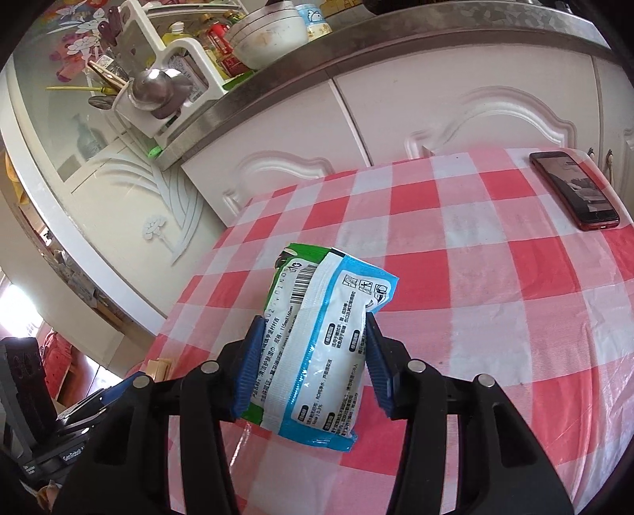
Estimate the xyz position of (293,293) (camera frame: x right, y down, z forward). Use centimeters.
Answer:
(-1.0, 1.8, 12.3)

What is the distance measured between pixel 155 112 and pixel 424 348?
20.57 inches

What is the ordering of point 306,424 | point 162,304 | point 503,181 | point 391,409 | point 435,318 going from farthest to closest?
point 162,304 > point 503,181 > point 435,318 > point 306,424 > point 391,409

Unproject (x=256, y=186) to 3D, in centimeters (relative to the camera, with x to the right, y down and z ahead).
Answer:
(-11.3, -14.2, 45.8)

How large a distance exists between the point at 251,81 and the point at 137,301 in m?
0.49

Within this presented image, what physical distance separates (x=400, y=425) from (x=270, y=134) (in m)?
0.41

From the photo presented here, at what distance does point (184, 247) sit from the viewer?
0.57 meters

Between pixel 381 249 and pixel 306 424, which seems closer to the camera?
pixel 306 424

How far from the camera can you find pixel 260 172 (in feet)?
1.40

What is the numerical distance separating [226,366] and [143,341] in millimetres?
2045

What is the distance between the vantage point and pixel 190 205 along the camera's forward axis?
582 millimetres

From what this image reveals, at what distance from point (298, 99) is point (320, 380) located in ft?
1.14

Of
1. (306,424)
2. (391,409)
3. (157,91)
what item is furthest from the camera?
(157,91)

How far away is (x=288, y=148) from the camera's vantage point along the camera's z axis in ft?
1.22

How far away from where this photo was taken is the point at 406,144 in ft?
0.98

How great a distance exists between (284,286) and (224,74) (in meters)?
0.44

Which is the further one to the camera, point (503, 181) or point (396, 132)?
point (396, 132)

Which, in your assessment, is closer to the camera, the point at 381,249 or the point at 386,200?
the point at 381,249

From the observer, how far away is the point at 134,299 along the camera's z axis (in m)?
0.43

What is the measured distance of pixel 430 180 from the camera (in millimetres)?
251

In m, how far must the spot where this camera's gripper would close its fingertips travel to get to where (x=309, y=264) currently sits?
0.03

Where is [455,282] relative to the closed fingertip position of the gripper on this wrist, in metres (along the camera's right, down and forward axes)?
(0.103, -0.019, 0.027)

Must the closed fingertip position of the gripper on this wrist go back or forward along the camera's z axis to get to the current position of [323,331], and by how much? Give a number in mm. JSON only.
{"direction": "back", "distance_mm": 21}

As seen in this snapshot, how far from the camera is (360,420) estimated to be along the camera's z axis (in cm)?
12.3

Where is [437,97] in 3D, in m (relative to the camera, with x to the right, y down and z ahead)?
(0.158, -0.205, 0.229)

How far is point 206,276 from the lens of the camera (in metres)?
0.34

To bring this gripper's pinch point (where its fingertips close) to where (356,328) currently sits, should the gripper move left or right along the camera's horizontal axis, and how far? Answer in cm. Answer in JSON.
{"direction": "right", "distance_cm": 1.9}
